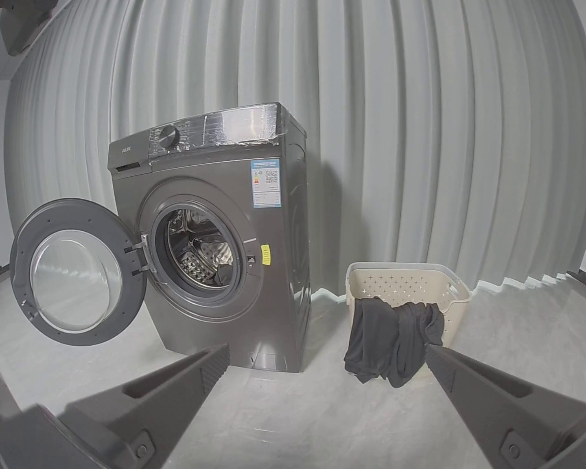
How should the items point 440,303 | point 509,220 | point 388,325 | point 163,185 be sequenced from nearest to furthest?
1. point 388,325
2. point 163,185
3. point 440,303
4. point 509,220

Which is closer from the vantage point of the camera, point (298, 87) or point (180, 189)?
point (180, 189)

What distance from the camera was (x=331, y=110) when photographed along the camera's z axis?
2.925ft

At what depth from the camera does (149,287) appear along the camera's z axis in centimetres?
67.7

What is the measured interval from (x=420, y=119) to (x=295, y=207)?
76.0 cm

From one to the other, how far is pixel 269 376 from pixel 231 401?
0.16 meters

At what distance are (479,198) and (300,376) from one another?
1213 mm

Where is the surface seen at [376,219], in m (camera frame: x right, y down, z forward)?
(0.418, -0.079, 1.007)

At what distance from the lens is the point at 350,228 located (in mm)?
1028

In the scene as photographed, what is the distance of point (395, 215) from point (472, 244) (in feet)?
1.69

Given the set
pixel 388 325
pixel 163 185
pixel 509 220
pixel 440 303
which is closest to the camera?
pixel 388 325

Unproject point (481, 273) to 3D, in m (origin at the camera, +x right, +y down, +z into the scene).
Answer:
(1.140, 0.235, 0.973)

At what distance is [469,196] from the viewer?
2.899ft

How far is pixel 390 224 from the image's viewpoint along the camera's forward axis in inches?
37.93

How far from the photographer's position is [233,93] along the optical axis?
3.109ft

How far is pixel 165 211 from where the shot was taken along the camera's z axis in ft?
1.87

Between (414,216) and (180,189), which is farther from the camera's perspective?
(414,216)

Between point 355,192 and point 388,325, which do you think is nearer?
point 388,325

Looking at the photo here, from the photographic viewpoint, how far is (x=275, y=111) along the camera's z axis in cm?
43.1

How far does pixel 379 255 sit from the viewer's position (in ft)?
3.42

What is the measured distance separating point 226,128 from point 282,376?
2.612ft

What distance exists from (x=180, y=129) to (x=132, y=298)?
0.54m

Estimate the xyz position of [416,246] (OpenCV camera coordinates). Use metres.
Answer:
(0.632, 0.058, 0.976)
